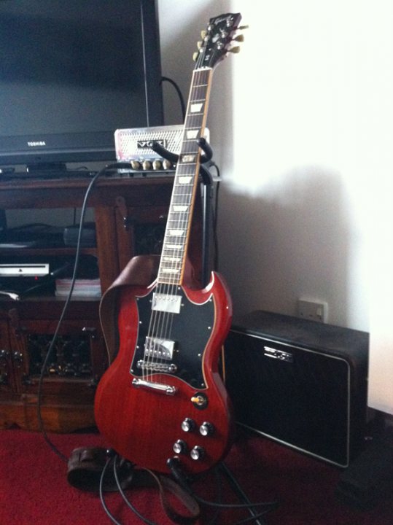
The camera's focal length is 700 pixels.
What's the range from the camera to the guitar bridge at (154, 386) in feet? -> About 4.9 feet
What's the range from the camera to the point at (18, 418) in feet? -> About 6.1 feet
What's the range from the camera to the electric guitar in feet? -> About 4.9 feet
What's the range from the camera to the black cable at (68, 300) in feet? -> About 5.6 feet
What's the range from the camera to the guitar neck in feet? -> About 5.1 feet
